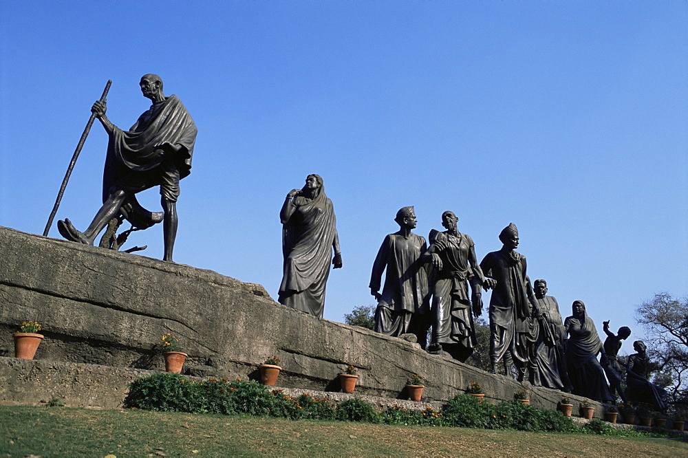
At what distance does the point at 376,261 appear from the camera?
12.4 meters

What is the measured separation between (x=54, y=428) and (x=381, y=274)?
8057 mm

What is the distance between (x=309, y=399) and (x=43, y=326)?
2911mm

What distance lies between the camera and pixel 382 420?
316 inches

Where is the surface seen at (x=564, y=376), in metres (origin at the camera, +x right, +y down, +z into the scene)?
(5.59, 3.74, 16.59)

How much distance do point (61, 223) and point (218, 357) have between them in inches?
94.3

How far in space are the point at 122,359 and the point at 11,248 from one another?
1611 mm

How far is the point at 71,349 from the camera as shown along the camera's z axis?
22.3ft

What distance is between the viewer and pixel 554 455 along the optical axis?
739cm

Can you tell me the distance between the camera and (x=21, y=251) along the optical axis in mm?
6707

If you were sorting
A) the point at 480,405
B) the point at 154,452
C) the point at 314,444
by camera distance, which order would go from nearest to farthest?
the point at 154,452, the point at 314,444, the point at 480,405

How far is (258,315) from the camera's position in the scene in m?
8.15

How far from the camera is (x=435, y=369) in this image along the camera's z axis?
10.5 meters

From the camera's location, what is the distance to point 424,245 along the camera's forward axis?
490 inches

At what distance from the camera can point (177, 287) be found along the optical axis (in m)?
7.52

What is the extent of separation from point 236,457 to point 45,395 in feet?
6.56

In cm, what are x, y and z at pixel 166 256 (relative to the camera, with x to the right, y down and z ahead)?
(-223, 35, 823)

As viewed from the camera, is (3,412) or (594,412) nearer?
(3,412)

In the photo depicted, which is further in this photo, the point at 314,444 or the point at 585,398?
the point at 585,398

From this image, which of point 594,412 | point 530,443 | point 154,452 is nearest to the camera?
point 154,452

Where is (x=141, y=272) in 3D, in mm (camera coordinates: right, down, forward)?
(-2259, 487, 7301)

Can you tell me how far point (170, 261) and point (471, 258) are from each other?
6.85 m

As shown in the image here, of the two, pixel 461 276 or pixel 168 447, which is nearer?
pixel 168 447
